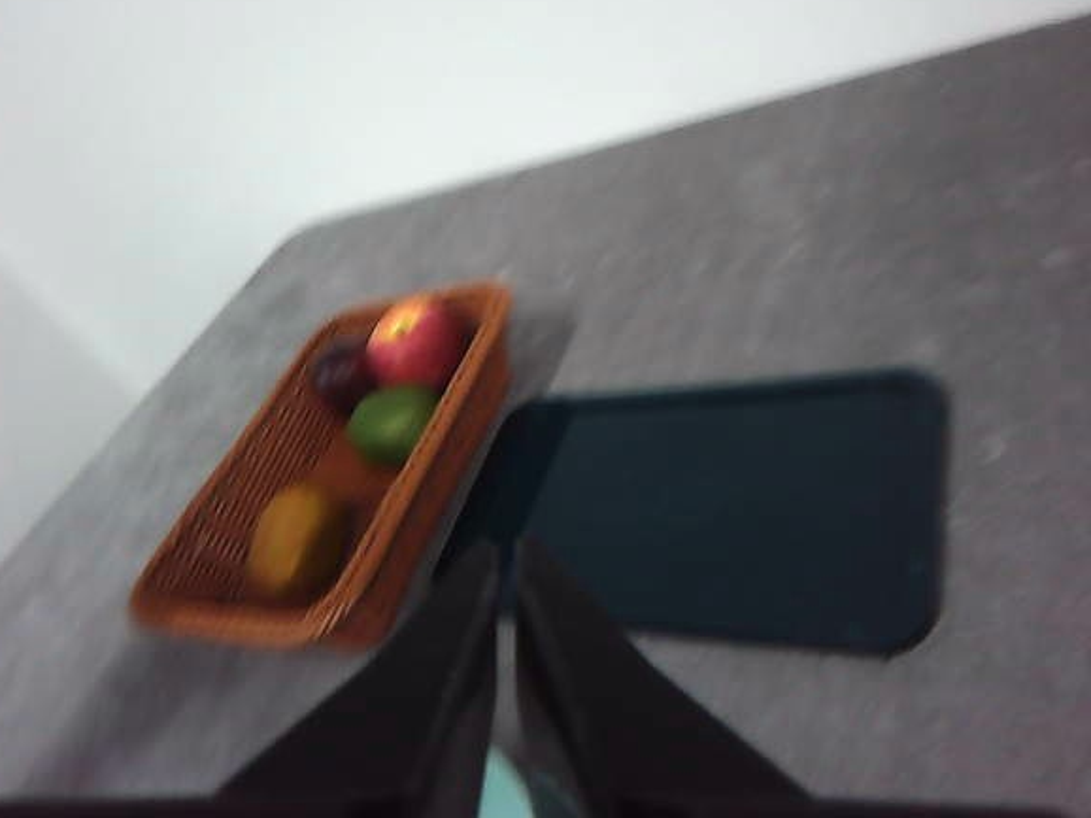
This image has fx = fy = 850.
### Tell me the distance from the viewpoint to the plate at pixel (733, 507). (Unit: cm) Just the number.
43.8

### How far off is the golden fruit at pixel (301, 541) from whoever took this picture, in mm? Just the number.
515

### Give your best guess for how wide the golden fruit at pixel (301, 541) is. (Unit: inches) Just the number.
2.2

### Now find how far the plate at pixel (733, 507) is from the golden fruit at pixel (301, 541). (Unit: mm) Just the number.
255

